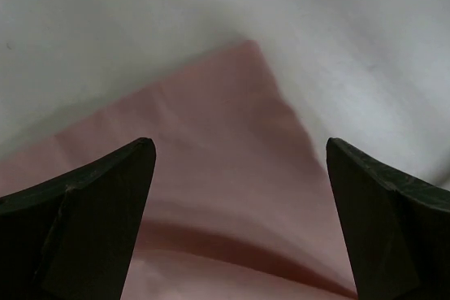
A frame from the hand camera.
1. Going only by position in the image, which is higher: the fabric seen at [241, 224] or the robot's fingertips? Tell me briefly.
The robot's fingertips are higher in the image.
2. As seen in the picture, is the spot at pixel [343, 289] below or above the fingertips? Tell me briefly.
In the picture, the spot at pixel [343, 289] is below the fingertips.
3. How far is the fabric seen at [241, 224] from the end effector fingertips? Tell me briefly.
About 2.4 in from the fabric seen at [241, 224].
